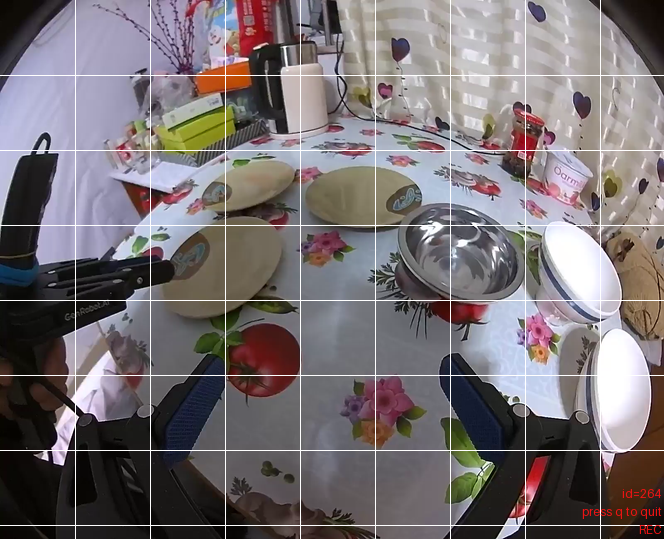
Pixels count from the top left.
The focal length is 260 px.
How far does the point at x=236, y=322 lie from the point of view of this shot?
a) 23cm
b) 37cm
a)
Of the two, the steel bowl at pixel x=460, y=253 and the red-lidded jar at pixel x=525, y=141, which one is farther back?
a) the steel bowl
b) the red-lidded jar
b)
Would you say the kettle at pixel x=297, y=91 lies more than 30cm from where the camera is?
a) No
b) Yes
b)
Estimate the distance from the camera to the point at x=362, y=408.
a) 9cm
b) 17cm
b)
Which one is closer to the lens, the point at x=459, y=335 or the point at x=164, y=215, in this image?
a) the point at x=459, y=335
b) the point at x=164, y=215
a)
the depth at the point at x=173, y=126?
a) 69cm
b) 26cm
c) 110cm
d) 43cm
d)
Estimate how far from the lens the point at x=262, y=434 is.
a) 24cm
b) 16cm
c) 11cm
b)
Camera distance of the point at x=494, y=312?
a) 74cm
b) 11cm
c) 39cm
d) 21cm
d)
